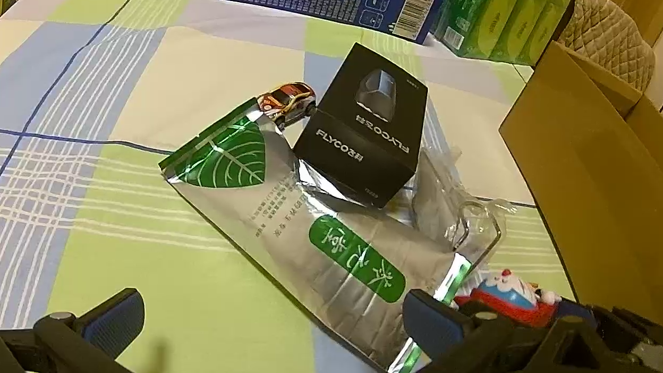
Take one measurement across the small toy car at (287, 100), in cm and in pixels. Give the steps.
True size: about 3.1 cm
Edges: (280, 86), (297, 120)
Size in pixels = sqrt((297 - 280)^2 + (120 - 86)^2) = 38 px
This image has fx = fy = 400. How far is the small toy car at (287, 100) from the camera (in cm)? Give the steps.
Depth = focal length * true size / size in pixels = 400 * 3.1 / 38 = 32.6 cm
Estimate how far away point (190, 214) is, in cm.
24.7
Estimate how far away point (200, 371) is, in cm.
18.6
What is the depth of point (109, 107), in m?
0.291
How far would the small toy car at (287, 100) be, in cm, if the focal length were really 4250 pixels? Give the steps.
Depth = focal length * true size / size in pixels = 4250 * 3.1 / 38 = 346.7 cm
